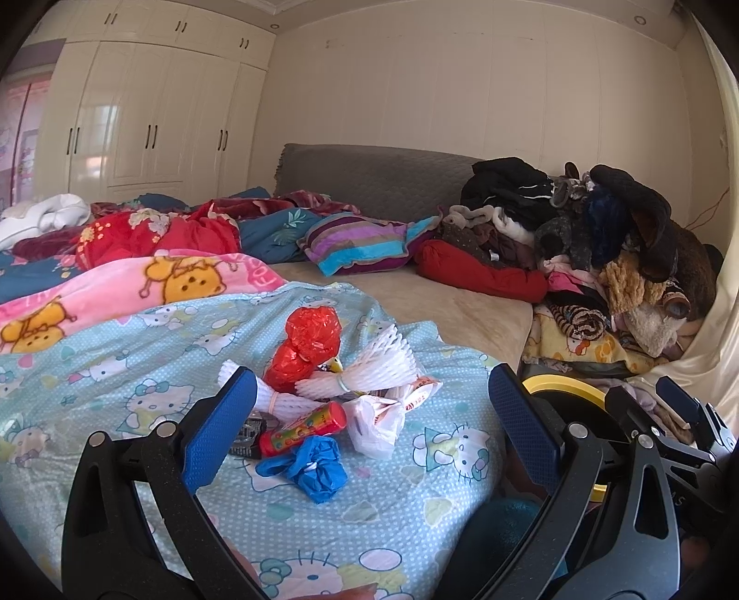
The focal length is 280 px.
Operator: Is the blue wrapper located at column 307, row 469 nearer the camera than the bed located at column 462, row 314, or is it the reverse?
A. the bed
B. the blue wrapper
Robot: B
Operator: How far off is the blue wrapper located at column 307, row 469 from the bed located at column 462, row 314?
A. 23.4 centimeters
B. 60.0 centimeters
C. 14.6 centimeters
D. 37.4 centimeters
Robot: B
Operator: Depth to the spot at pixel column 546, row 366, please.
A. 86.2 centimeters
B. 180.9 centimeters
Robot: A
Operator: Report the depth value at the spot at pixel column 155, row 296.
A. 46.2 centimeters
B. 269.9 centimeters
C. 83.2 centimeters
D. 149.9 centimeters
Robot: A
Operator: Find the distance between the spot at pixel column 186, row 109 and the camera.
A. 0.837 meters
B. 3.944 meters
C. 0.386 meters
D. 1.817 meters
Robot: D
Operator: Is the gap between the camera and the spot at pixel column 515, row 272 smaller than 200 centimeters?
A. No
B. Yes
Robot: B
